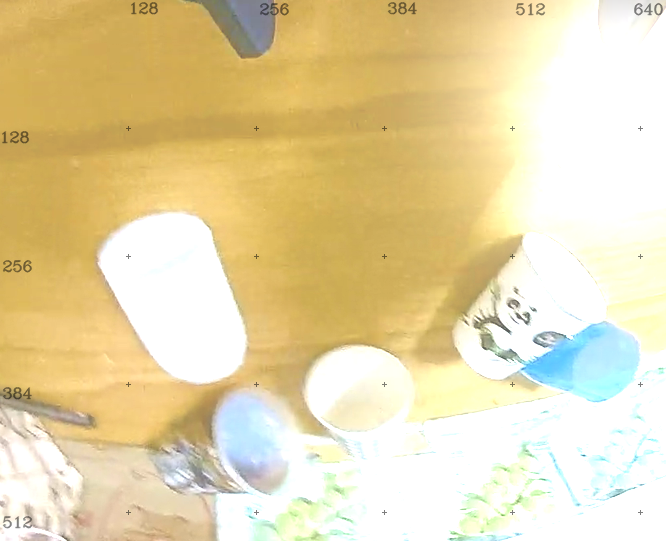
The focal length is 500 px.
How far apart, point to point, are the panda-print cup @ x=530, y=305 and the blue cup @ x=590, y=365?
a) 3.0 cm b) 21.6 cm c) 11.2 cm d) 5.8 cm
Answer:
c) 11.2 cm
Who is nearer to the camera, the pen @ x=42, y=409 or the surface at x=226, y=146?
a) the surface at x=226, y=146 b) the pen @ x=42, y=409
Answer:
a) the surface at x=226, y=146
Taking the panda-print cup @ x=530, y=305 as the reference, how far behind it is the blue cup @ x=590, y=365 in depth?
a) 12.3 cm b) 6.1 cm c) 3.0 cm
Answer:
b) 6.1 cm
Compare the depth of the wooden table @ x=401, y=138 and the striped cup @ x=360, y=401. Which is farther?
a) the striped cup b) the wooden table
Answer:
a) the striped cup
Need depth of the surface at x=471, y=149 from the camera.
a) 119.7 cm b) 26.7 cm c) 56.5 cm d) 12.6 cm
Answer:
b) 26.7 cm
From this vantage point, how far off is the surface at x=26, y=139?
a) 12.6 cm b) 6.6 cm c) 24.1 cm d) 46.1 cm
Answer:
c) 24.1 cm
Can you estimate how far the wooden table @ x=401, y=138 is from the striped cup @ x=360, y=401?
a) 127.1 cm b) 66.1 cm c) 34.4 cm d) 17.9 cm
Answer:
d) 17.9 cm
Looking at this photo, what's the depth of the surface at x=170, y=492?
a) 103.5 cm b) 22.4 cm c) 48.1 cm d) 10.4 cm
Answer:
c) 48.1 cm
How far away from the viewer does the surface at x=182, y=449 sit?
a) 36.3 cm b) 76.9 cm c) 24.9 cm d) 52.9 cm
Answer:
a) 36.3 cm
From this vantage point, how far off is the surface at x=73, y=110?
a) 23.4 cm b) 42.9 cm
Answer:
a) 23.4 cm
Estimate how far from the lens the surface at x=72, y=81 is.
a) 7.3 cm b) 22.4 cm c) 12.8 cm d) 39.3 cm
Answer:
b) 22.4 cm
